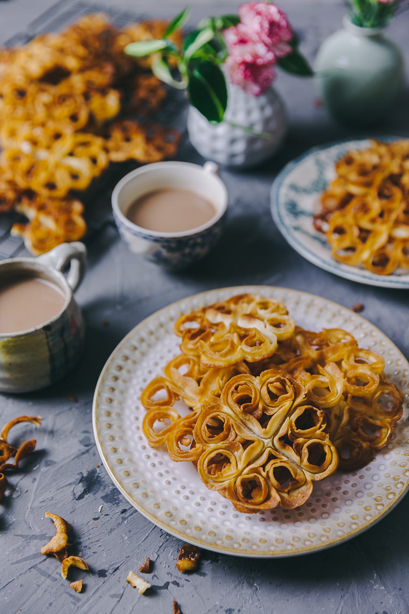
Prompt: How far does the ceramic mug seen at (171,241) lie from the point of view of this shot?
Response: 56.8 centimetres

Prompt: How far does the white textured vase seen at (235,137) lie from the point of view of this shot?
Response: 66.9 centimetres

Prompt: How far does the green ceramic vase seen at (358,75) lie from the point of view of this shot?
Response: 69.5 centimetres

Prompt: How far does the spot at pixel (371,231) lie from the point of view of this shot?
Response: 59.3 centimetres

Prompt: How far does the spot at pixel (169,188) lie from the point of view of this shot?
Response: 63.0 centimetres

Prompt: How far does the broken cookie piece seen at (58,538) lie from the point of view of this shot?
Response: 46.2 centimetres

